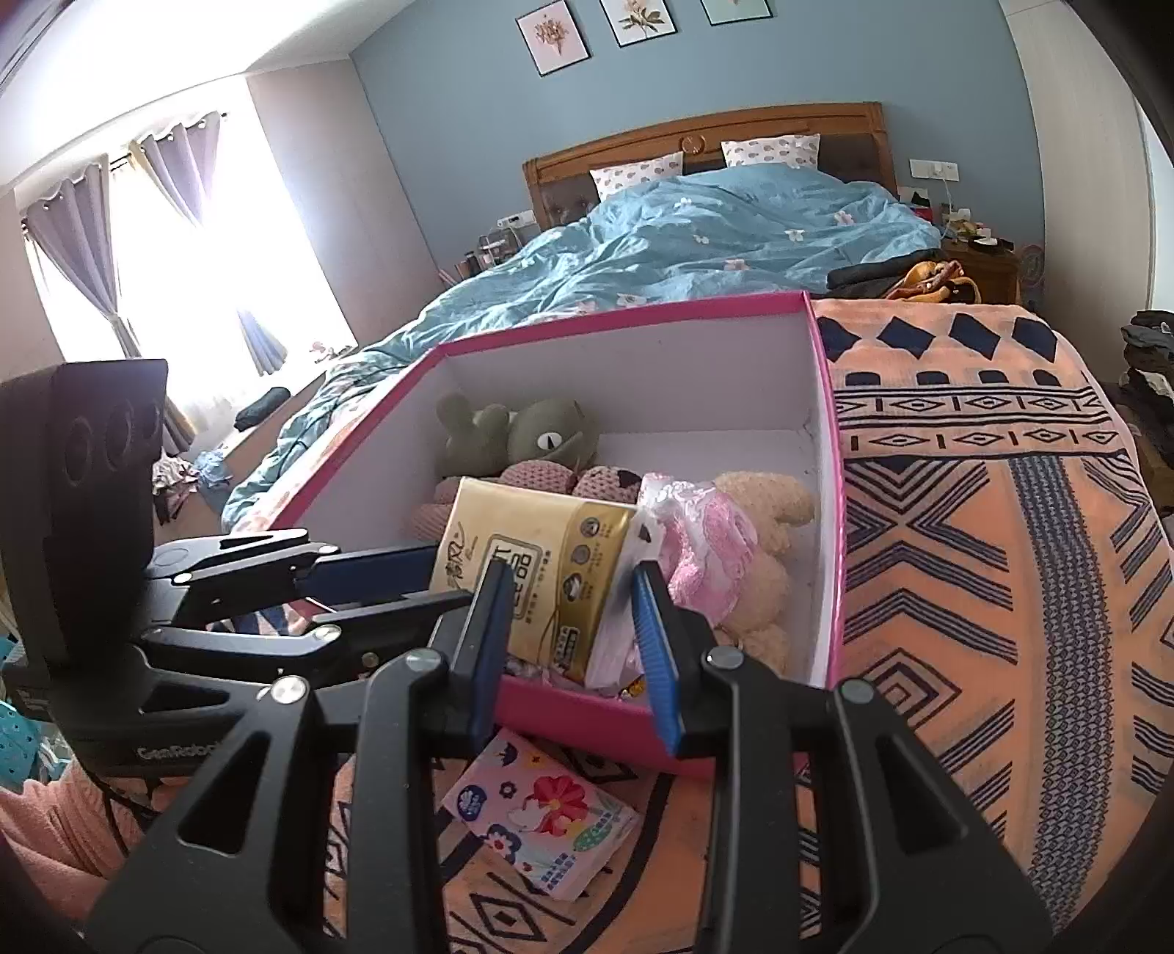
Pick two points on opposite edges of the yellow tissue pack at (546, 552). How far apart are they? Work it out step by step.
Physical span ~ 4.9 cm
Endpoints: (517, 658), (563, 495)
Span in pixels = sqrt((563 - 517)**2 + (658 - 495)**2) = 169 px
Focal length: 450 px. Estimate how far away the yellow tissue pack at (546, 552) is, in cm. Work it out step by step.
Distance from the camera = focal length * physical span / span in pixels = 450 * 4.9 / 169 = 13.0 cm
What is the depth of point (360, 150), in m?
2.03
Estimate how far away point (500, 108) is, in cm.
178.6
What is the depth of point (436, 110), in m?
1.89
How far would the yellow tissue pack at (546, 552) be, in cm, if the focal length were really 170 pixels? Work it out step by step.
Distance from the camera = focal length * physical span / span in pixels = 170 * 4.9 / 169 = 4.9 cm
